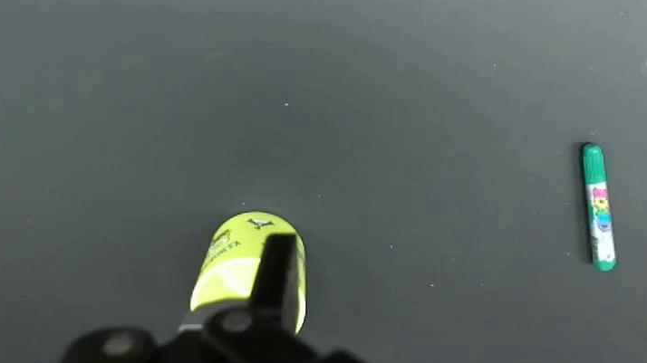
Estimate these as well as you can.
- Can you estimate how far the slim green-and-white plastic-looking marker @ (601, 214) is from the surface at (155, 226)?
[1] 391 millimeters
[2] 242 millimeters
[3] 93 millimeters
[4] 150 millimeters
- [1] 391 millimeters
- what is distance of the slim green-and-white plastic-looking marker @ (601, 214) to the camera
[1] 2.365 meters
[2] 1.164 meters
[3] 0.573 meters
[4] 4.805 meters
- [3] 0.573 meters
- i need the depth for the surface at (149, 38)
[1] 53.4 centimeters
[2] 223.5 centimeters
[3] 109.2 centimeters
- [1] 53.4 centimeters
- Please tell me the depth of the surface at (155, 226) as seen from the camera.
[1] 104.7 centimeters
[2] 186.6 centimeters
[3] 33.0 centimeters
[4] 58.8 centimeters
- [4] 58.8 centimeters
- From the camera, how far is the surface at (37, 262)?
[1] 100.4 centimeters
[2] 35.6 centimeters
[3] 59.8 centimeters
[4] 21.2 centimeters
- [3] 59.8 centimeters
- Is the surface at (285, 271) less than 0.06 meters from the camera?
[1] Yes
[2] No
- [2] No
